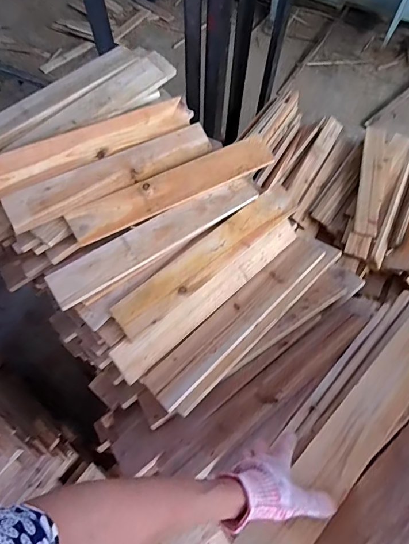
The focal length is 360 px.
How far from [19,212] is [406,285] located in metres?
1.206

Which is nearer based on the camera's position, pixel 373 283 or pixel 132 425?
pixel 132 425

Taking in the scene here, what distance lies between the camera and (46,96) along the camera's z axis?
74.4 centimetres

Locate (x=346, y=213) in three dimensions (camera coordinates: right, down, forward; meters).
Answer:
(0.509, -0.217, 1.314)

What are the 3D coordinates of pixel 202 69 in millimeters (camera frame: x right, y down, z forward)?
(-5, -579, 971)

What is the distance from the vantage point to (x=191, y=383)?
2.313 feet

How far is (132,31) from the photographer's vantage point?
2.283 metres

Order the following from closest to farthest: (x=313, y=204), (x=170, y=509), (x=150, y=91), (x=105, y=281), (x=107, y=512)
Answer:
(x=107, y=512) → (x=170, y=509) → (x=105, y=281) → (x=150, y=91) → (x=313, y=204)

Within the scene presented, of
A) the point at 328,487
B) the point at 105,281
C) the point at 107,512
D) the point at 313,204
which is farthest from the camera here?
the point at 313,204

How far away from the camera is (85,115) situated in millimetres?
748

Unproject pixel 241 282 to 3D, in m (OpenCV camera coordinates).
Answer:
(0.081, 0.021, 0.820)

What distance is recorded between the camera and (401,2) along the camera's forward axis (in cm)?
191.3

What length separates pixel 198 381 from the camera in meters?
0.709

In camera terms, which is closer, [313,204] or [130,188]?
[130,188]

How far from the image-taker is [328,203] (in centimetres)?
131.8

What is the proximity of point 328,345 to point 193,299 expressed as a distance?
0.283 metres

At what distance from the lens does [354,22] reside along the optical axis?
2.234m

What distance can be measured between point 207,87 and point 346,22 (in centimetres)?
186.4

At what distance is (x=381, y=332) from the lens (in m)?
0.717

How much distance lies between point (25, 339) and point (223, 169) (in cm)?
105.1

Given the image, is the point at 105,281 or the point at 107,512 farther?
the point at 105,281

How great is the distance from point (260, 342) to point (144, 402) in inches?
10.43

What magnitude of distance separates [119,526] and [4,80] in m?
2.447
